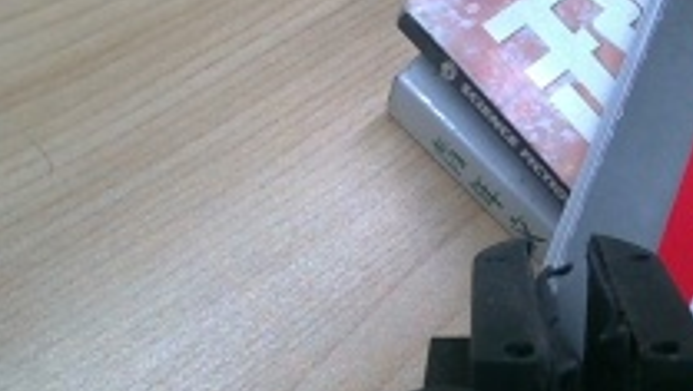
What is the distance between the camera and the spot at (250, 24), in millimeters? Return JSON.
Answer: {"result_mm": 170}
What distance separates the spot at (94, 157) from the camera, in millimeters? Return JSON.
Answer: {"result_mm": 156}
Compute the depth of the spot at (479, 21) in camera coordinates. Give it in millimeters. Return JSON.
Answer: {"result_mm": 136}
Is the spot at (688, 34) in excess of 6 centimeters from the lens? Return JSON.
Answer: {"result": true}
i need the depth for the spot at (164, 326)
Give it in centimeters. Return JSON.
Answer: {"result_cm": 14.5}
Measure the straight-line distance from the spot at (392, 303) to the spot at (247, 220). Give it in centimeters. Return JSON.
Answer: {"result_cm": 3.4}
